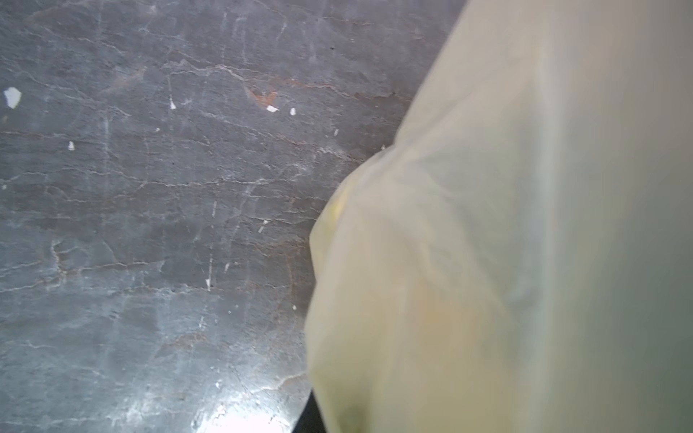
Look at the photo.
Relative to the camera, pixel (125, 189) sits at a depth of one hundred thirty-seven millimetres.
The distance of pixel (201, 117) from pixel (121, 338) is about one hundred twenty-four millimetres.
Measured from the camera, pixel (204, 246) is one hundred forty-six millimetres away.
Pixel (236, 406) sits one hundred forty-one millimetres from the camera.
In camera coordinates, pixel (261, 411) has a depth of one hundred forty-five millimetres.
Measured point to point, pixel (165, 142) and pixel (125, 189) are thirty-three millimetres apart.
